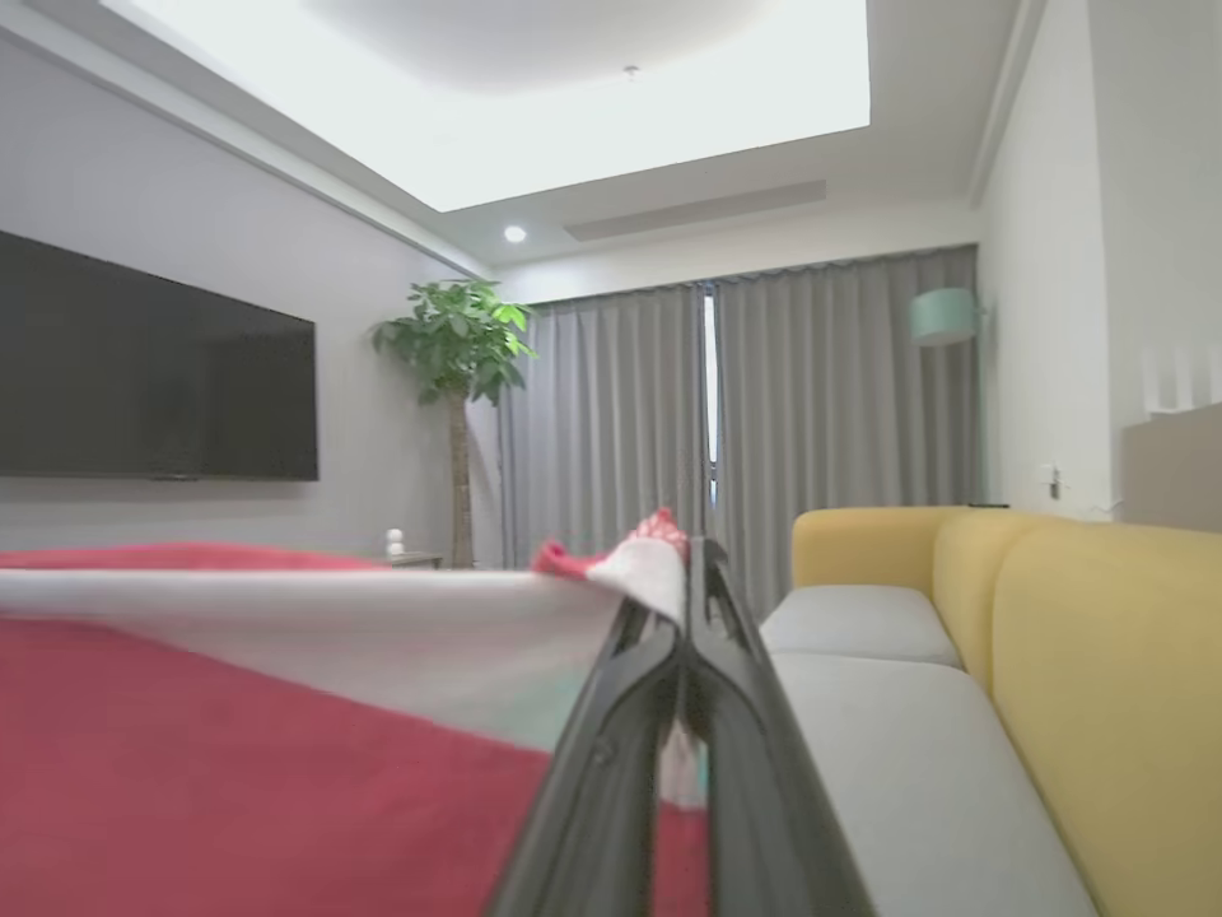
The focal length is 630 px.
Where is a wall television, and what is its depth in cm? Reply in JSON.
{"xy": [136, 363], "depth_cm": 206.3}
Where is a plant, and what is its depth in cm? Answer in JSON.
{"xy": [455, 345], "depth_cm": 323.3}
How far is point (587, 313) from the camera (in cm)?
399.8
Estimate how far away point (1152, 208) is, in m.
1.45
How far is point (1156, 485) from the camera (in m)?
1.30
